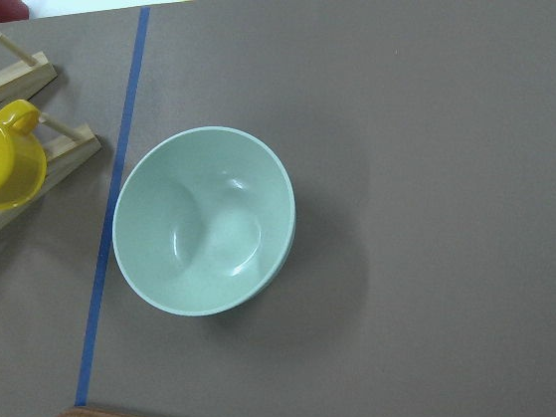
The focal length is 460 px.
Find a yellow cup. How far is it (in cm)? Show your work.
Position in the image: (12, 159)
Opposite edges: (12, 102), (12, 207)
Size in the image = 207 − 102 = 105 px
Actual size ≈ 7.6 cm
Distance from the camera = focal length × actual size / size in the image = 460 × 7.6 / 105 = 33.3 cm
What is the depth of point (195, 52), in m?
0.405
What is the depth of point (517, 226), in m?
0.318
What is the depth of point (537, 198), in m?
0.318
